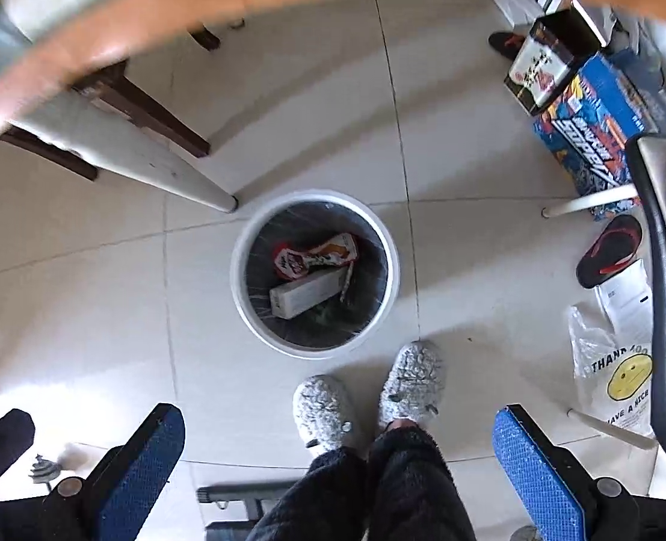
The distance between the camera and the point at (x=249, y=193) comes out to 86.8cm.
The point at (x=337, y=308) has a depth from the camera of 72.2cm.
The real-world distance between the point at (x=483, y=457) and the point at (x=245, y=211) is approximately 82.2cm.
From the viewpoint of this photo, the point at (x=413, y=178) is 82.0cm away.
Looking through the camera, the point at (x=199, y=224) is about 88.2cm away.
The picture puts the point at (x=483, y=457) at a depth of 75.5cm.
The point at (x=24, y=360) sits 95.0cm from the camera.
